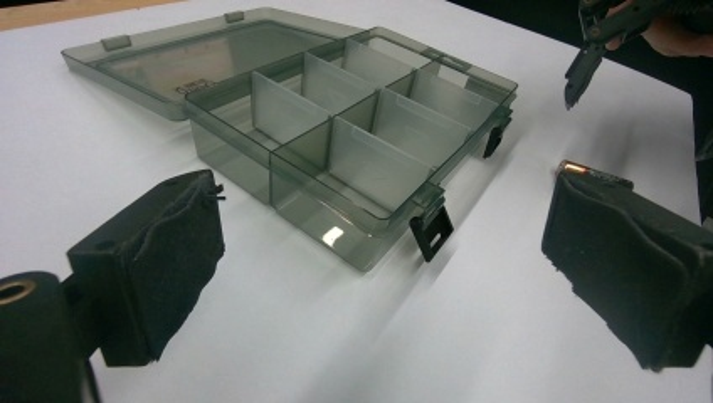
At which pixel can you see the compartment box, and how far away, in cm? Don't guess: give None if it isn't shown.
(353, 143), 20.2 centimetres

At what distance from the camera does the spot at (530, 316) appear? Use a full sentence.
The spot at (530, 316) has a depth from the camera of 18.1 centimetres.

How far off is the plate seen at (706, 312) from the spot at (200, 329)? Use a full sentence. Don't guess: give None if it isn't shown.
None

